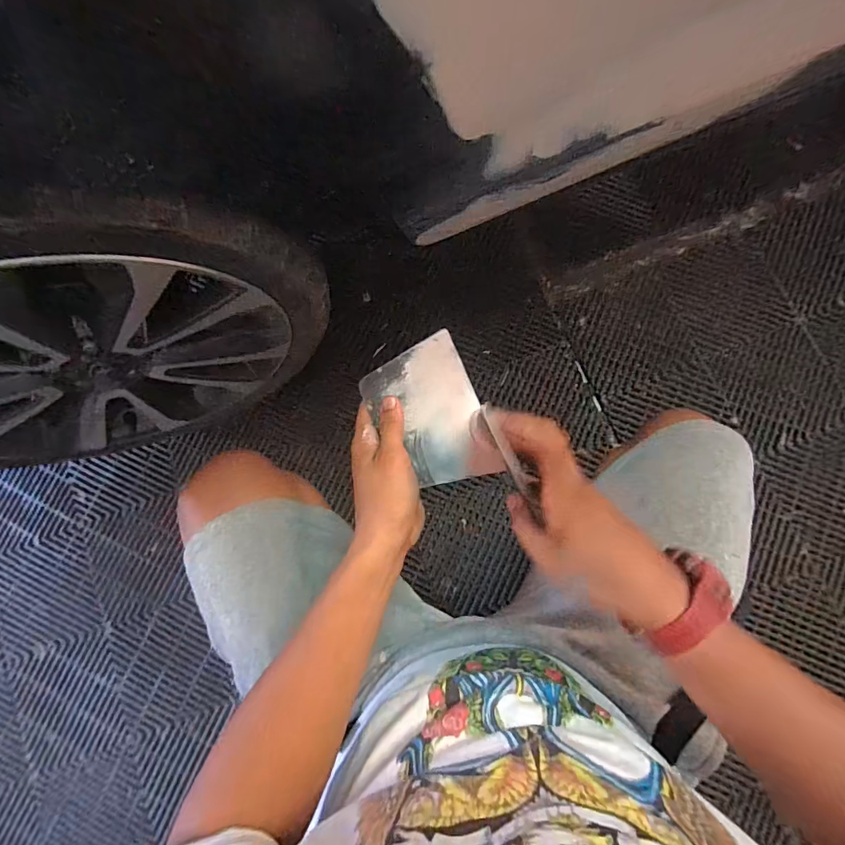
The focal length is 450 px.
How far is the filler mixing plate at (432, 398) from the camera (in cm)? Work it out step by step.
Opposite edges: (400, 354), (456, 482)
True size ≈ 13.1 cm
Apparent size = √((456 − 400)² + (482 − 354)²) = 140 px
Depth = focal length × true size / apparent size = 450 × 13.1 / 140 = 42.1 cm
